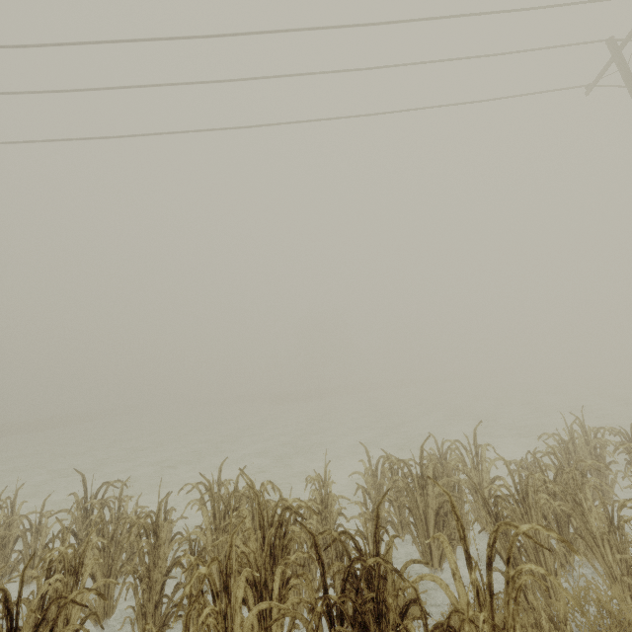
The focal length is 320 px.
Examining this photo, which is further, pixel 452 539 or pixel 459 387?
pixel 459 387

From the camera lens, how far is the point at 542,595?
395 cm

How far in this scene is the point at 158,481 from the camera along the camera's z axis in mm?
13281

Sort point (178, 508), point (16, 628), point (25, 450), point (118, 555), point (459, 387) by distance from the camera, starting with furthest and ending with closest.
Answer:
point (459, 387)
point (25, 450)
point (178, 508)
point (118, 555)
point (16, 628)

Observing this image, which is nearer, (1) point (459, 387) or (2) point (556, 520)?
(2) point (556, 520)

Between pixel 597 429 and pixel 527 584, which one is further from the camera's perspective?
pixel 597 429

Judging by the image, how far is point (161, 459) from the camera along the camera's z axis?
18.2 m

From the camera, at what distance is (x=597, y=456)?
6.48 meters

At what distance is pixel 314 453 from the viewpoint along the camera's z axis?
1538 cm

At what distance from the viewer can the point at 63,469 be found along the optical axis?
18.3 m

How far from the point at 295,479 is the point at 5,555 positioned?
25.2 ft

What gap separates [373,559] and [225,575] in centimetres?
110

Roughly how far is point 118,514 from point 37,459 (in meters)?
24.5

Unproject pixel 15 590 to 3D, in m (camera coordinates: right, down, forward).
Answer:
(-5.73, 5.22, 6.02)

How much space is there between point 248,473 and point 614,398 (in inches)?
1020

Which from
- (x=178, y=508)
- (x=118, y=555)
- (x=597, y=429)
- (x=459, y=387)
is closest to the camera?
(x=118, y=555)

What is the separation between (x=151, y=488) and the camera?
12312mm

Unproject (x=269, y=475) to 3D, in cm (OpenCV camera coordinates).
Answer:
(-183, 621, 1230)

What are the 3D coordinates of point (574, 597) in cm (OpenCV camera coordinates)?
(246, 269, 302)

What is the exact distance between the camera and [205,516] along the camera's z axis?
4270mm

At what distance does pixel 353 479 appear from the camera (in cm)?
1058
